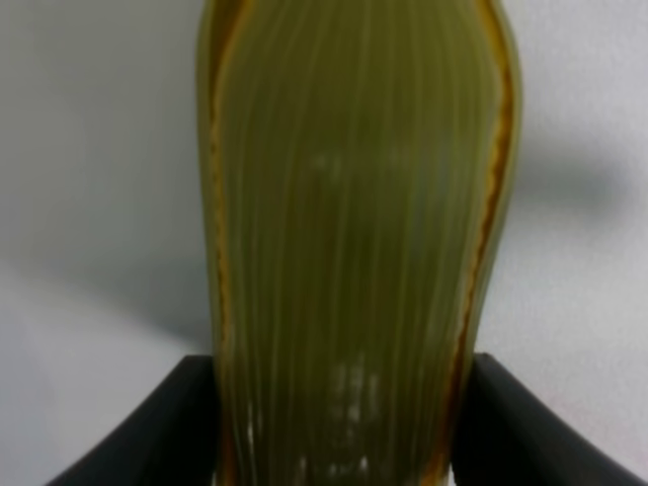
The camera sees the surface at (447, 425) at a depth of 0.105 meters.
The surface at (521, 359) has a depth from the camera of 0.133 meters.
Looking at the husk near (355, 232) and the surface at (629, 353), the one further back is the surface at (629, 353).
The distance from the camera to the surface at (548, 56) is 0.106 meters.
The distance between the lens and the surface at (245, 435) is 0.097 meters.
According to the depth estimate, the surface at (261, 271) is 0.088 meters from the camera.
